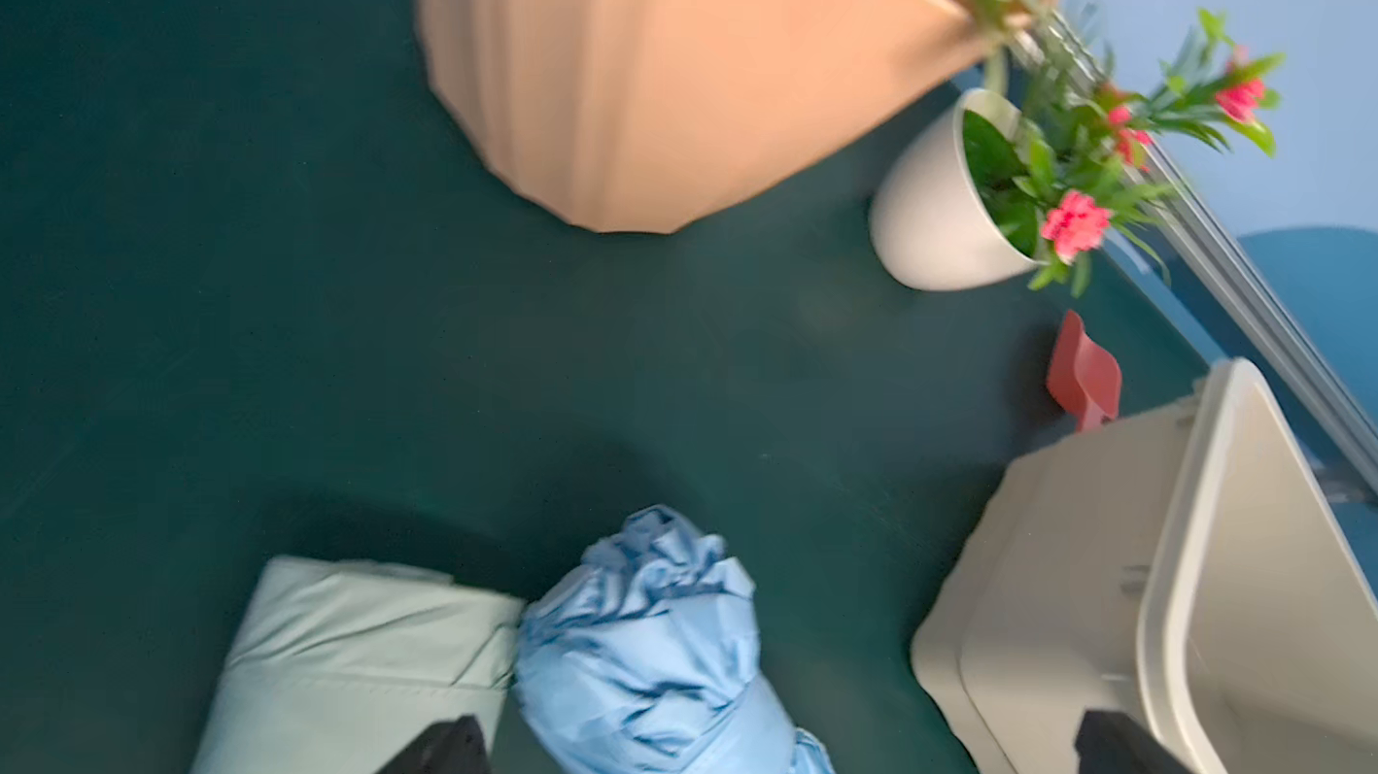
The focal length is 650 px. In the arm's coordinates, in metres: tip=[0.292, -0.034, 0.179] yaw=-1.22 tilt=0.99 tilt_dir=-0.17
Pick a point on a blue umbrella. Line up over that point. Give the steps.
Blue umbrella: pixel (657, 715)
Where the gripper would land: (517, 655)
Error right in the picture: about 0.037 m
Error up in the picture: about -0.016 m
Picture right, in the arm's axes = (cos(yaw), sin(yaw)) = (cos(-1.22), sin(-1.22)) = (0.344, -0.939)
Picture up, in the arm's axes = (-sin(yaw), cos(yaw)) = (0.939, 0.344)
Move = error right * picture right + error up * picture up = 0.037 * (0.344, -0.939) + (-0.016) * (0.939, 0.344) = (-0.002, -0.040) m
Goal = tip + move = (0.292, -0.034) + (-0.002, -0.040) = (0.290, -0.074) m
Length of the move = sqrt((-0.002)^2 + (-0.040)^2) = 0.040 m
Lined up already (within 0.02 m)? 0.040 >= 0.02, so no
